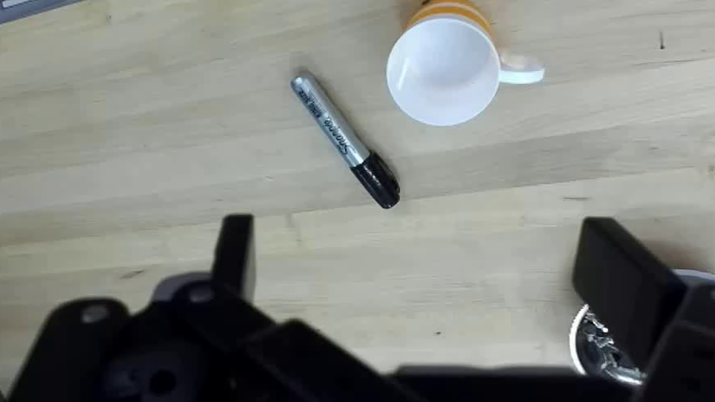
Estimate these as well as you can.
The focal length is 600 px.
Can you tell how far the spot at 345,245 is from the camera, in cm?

Estimated at 58.0 centimeters.

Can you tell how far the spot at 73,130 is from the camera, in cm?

Estimated at 57.1 centimeters.

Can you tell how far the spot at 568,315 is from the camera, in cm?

Estimated at 57.2 centimeters.

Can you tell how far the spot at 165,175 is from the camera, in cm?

Estimated at 57.8 centimeters.

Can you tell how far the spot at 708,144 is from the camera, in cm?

Estimated at 47.0 centimeters.

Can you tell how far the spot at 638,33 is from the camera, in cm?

Estimated at 43.9 centimeters.

